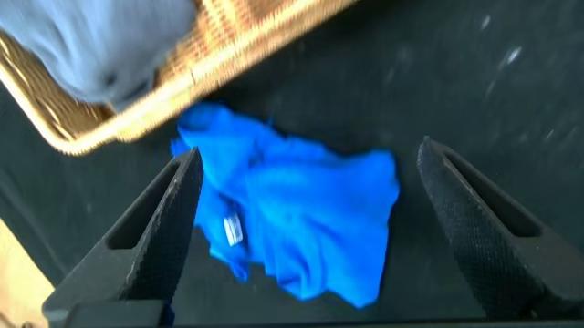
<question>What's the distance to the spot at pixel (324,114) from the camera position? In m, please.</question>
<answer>0.261 meters</answer>
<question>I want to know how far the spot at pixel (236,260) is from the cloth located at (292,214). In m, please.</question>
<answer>0.070 meters</answer>
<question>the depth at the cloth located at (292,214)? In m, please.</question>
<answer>0.242 meters</answer>
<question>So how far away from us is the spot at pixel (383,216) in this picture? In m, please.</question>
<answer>0.248 meters</answer>
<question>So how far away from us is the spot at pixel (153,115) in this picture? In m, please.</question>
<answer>0.249 meters</answer>
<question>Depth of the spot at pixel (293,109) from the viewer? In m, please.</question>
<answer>0.263 meters</answer>
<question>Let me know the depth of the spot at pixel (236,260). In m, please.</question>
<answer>0.264 meters</answer>
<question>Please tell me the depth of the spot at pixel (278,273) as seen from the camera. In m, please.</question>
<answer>0.278 meters</answer>
